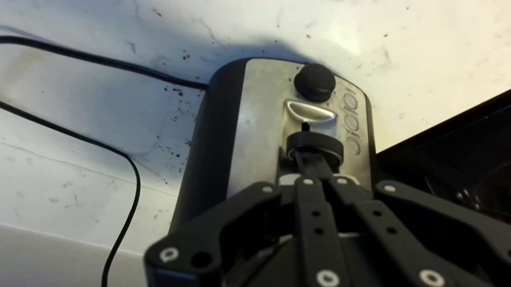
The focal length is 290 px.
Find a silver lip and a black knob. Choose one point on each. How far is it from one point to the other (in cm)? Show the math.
Silver lip: at (307, 113), depth ≈ 21.6 cm
Black knob: at (314, 79), depth ≈ 21.8 cm
Offset in the image plane ≈ 2.6 cm
Depth offset = 21.8 - 21.6 = 0.2 cm
Straight-line distance = sqrt(offset in the image plane^2 + depth offset^2) = sqrt(2.6^2 + 0.2^2) = 2.6 cm
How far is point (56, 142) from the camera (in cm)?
41.6
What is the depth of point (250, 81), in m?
0.216
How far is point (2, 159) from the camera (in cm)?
43.4
